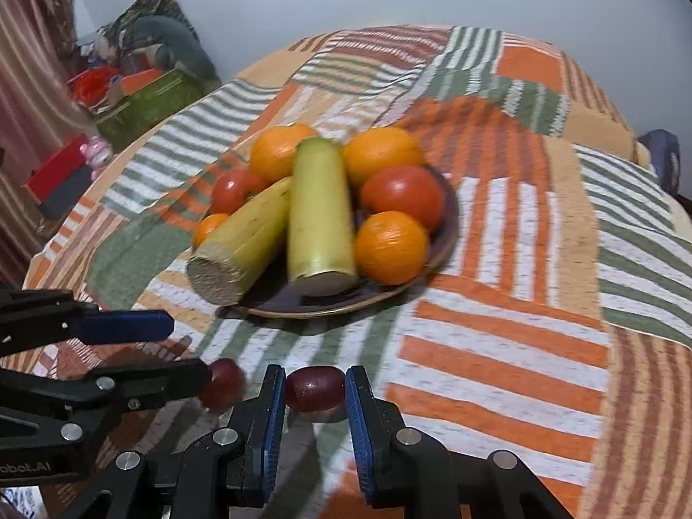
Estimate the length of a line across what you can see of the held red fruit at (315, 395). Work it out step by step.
Physical size ≈ 1.9 cm
Edges: (315, 366), (315, 413)
Size in the image = 413 − 366 = 47 px
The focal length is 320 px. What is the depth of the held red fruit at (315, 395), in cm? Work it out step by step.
Depth = focal length × physical size / size in the image = 320 × 1.9 / 47 = 12.9 cm
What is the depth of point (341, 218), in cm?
16.4
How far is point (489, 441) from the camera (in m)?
0.113
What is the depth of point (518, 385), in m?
0.125
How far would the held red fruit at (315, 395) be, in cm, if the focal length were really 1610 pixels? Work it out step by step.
Depth = focal length × physical size / size in the image = 1610 × 1.9 / 47 = 65.1 cm
